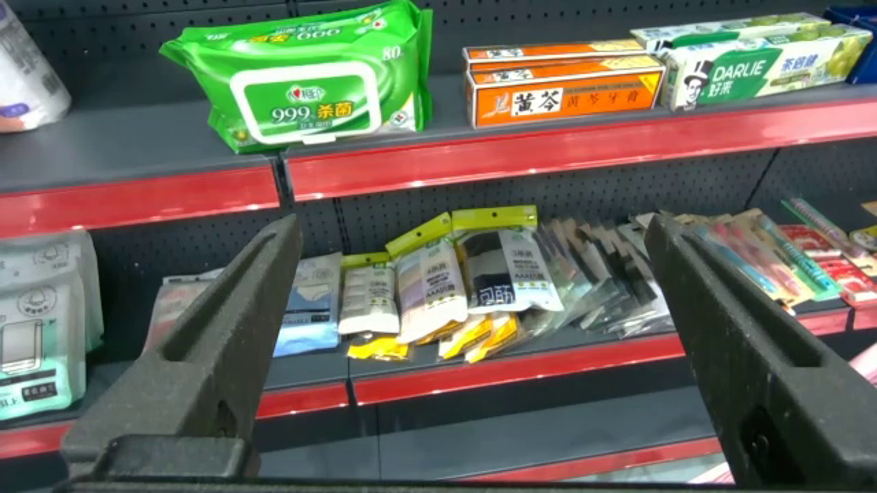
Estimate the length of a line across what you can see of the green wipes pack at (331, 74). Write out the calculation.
Actual size ≈ 18.5 cm
Edge pixels: (206, 91), (427, 62)
Apparent size = √((427 − 206)² + (91 − 62)²) = 223 px
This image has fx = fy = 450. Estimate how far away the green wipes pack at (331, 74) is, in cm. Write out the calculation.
Depth = focal length × actual size / apparent size = 450 × 18.5 / 223 = 37.3 cm
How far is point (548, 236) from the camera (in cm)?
83.4
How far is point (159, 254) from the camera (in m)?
0.833
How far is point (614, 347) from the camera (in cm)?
71.0
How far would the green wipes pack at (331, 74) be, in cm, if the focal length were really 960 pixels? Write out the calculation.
Depth = focal length × actual size / apparent size = 960 × 18.5 / 223 = 79.6 cm
